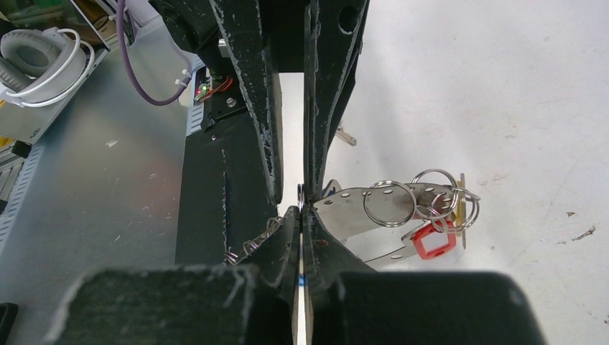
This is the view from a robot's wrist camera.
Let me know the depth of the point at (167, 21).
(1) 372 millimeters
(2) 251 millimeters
1
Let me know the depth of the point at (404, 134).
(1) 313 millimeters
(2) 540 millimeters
1
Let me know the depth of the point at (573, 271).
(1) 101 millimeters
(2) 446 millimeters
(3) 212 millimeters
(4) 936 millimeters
3
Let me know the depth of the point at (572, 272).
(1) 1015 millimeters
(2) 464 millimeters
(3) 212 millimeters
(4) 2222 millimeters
3
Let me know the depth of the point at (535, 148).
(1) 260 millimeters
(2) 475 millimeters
1
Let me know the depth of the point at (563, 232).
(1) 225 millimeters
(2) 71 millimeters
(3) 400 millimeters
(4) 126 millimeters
1
